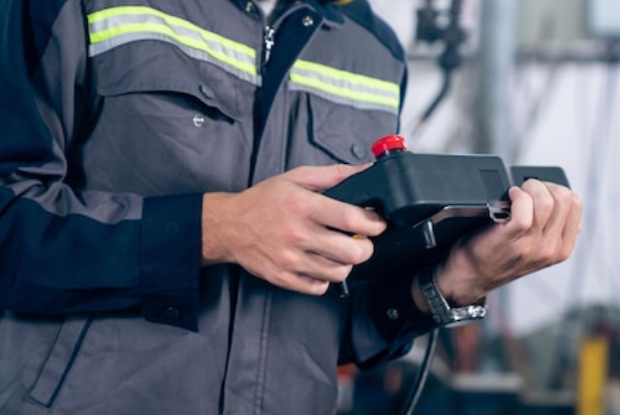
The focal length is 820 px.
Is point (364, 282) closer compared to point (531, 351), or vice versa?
point (364, 282)

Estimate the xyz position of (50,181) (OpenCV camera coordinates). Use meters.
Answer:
(-0.26, -0.03, 0.83)

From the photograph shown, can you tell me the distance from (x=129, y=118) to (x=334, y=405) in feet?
1.41

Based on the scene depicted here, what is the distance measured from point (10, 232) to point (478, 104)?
143 inches

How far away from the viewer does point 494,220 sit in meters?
0.83

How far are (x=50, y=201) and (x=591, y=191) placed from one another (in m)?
4.04

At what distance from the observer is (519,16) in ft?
14.8

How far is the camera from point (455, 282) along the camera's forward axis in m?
0.97

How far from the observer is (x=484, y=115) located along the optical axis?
4.15 meters

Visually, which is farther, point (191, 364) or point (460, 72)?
point (460, 72)

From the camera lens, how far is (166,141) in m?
0.87

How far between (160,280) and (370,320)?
1.23 feet

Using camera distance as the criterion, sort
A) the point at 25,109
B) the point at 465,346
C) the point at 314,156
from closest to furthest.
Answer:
the point at 25,109 < the point at 314,156 < the point at 465,346

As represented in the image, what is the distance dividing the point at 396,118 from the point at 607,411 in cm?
326

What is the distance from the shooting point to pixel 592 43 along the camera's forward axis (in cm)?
447

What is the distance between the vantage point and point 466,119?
13.9ft

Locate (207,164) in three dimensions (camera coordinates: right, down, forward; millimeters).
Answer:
(-110, -46, 884)

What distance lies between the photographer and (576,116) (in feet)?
14.7

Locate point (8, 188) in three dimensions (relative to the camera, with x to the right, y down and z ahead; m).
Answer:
(-0.29, -0.02, 0.78)

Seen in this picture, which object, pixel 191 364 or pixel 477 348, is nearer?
pixel 191 364

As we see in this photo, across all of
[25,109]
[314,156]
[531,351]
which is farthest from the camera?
[531,351]

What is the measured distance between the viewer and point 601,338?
150 inches

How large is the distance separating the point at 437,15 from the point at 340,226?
1.43m
